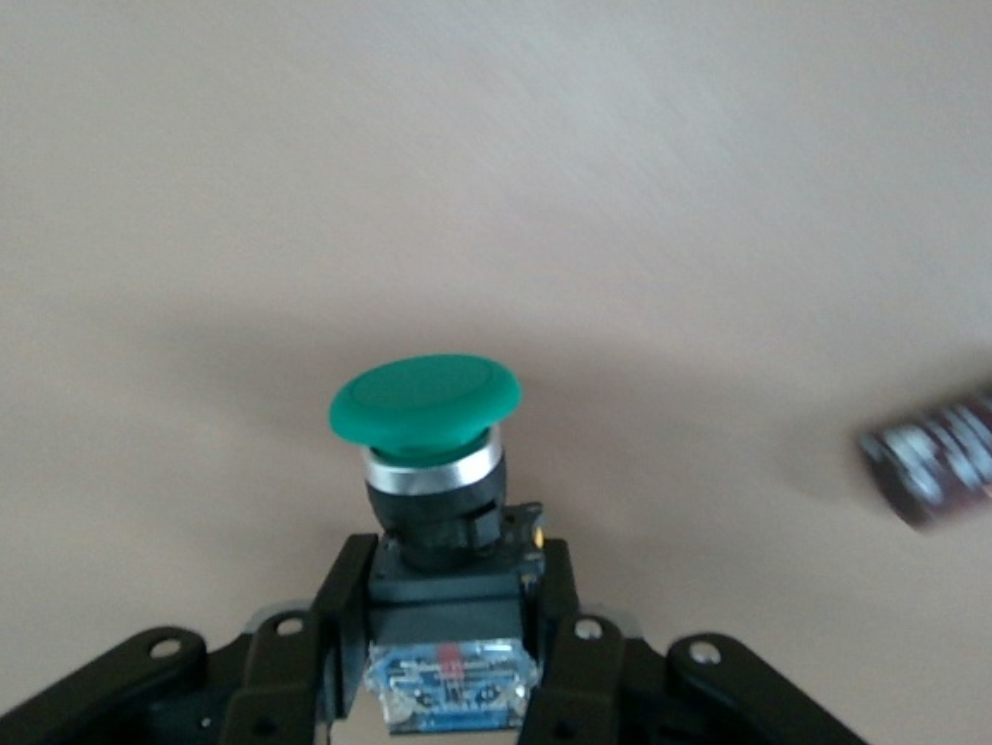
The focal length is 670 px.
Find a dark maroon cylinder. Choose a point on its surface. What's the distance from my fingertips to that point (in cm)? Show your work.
Where the fingertips would meet: at (460, 578), depth ≈ 16.4 cm
Dark maroon cylinder: at (972, 453), depth ≈ 17.6 cm
Ahead = object depth − fingertip depth = 17.6 − 16.4 = 1.2 cm
Right of the fingertips ≈ 13.6 cm
Down from the fingertips ≈ -2.9 cm
Distance = √(ahead² + right² + down²) = √(1.2² + 13.6² + (-2.9)²) = 14.0 cm
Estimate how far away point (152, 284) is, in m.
0.200
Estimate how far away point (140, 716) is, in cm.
9.7
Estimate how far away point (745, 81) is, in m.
0.187
